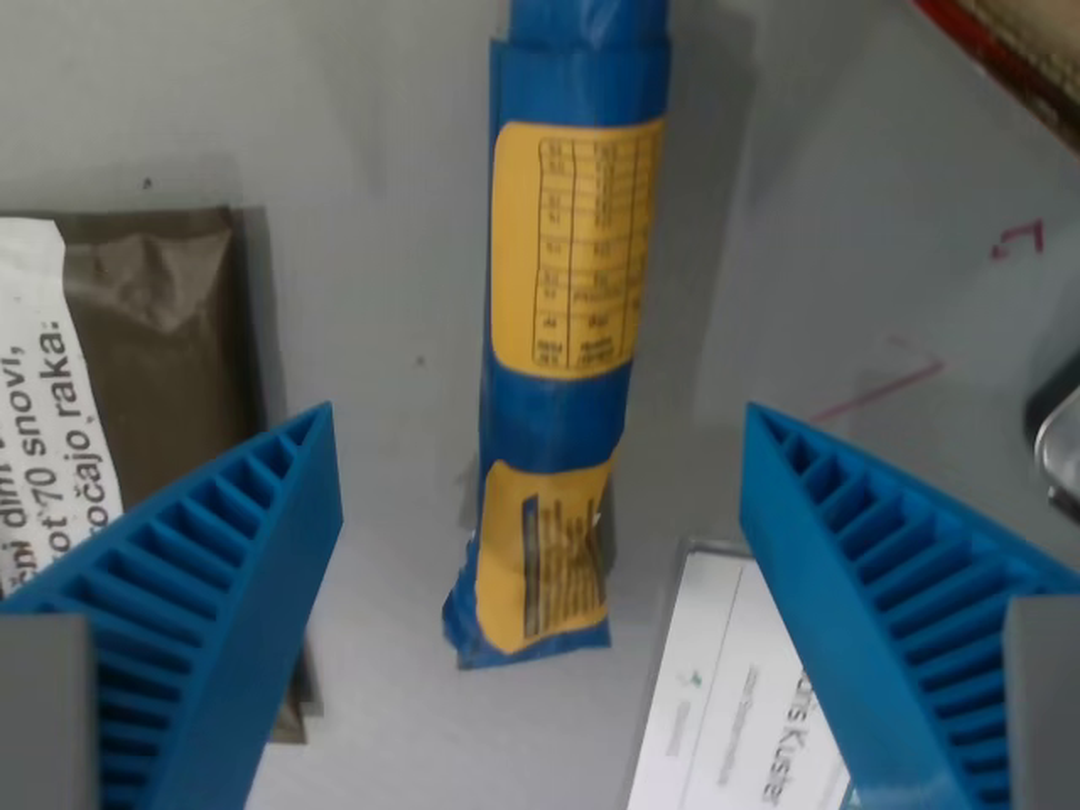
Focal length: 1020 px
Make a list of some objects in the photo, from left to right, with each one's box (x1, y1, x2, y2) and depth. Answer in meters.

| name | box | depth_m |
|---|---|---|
| blue wrapped tube | [444, 0, 670, 668] | 0.182 |
| white business card | [628, 552, 849, 810] | 0.279 |

